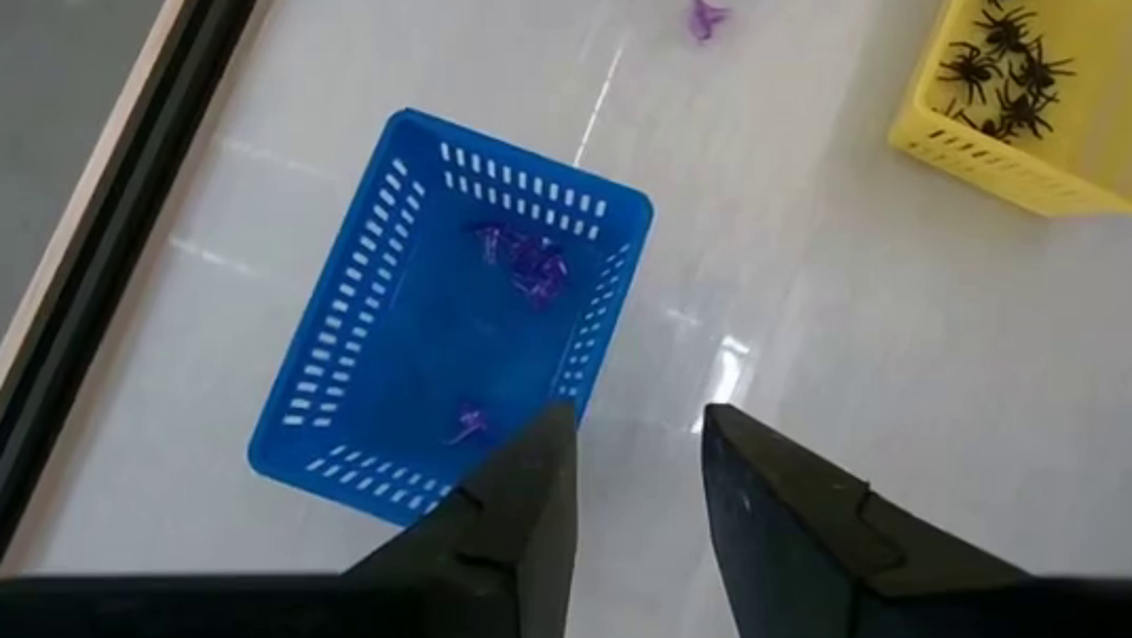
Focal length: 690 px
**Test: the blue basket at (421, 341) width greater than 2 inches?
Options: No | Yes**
Yes

